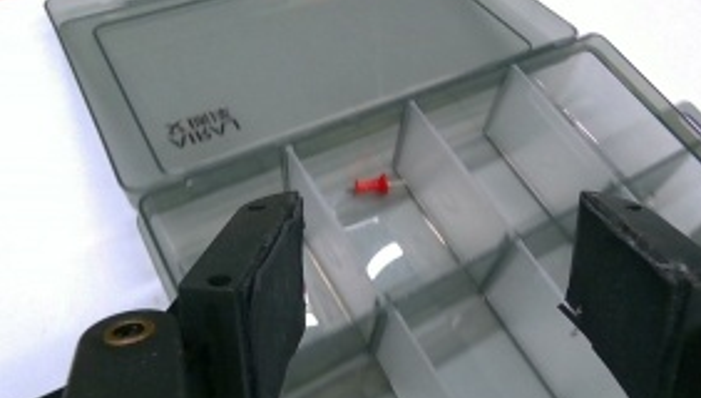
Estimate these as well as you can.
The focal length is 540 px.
Point column 63, row 202 sits 0.210 metres from the camera.
Seen from the camera, the red push pin at column 371, row 187 lies at a depth of 0.216 metres.
A string stretched from point column 16, row 195 to the red push pin at column 371, row 187 would measure 0.131 metres.
The estimated depth of point column 48, row 157 from the camera is 0.221 metres.
From where the picture was taken, point column 543, row 359 is about 0.175 metres away.
Relative to the camera, point column 244, row 190 sits at a depth of 0.195 metres.
The estimated depth of point column 16, row 195 from the camera is 0.210 metres.
The estimated depth of point column 396, row 103 from the camera is 0.195 metres.
